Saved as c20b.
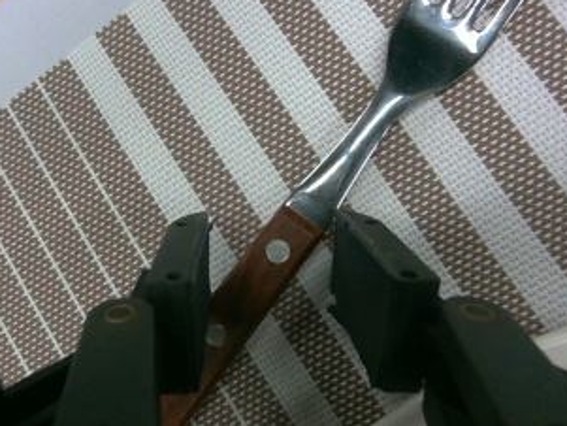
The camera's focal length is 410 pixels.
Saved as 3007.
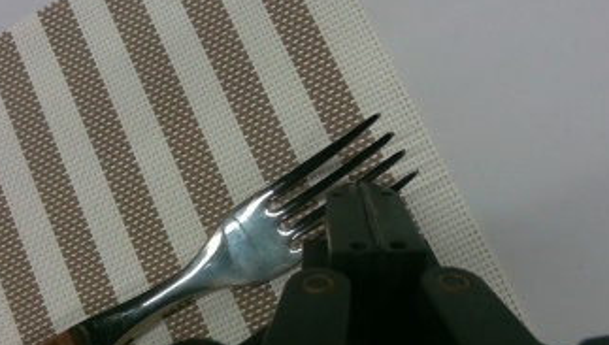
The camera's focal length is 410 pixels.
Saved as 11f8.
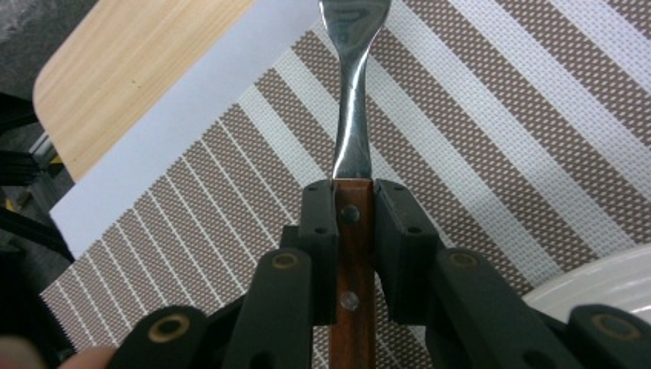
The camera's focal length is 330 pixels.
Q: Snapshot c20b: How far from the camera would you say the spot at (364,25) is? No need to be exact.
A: 12 centimeters
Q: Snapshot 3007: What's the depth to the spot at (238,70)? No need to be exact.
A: 13 centimeters
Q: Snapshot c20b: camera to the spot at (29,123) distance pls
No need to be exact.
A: 12 centimeters
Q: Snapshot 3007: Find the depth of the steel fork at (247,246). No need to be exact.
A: 12 centimeters
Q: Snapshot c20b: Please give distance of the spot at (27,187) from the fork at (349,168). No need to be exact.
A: 10 centimeters
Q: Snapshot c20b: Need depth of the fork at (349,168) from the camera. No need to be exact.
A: 11 centimeters
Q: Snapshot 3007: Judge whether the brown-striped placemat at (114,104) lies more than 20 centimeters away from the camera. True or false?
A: false
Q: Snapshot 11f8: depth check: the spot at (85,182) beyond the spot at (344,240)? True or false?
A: true
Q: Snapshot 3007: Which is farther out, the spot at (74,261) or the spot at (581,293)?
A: the spot at (74,261)
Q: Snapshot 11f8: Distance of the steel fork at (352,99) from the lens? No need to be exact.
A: 10 centimeters
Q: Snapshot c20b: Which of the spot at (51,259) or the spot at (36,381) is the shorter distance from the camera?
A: the spot at (36,381)
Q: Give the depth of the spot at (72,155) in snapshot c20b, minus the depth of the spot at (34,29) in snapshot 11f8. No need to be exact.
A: -81 centimeters
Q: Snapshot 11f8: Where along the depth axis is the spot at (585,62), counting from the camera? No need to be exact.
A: 12 centimeters
